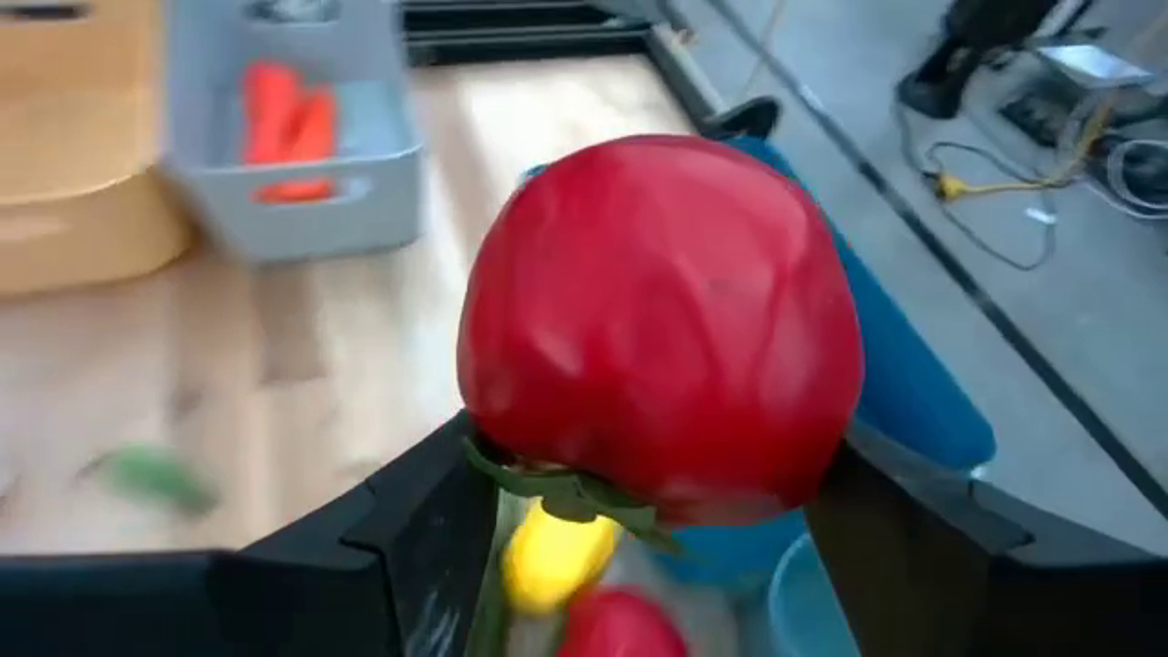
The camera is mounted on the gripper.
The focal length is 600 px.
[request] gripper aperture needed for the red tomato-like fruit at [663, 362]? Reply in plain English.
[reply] roughly 6.0 centimetres
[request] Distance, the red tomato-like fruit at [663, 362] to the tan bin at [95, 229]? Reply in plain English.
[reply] About 36.4 centimetres apart.
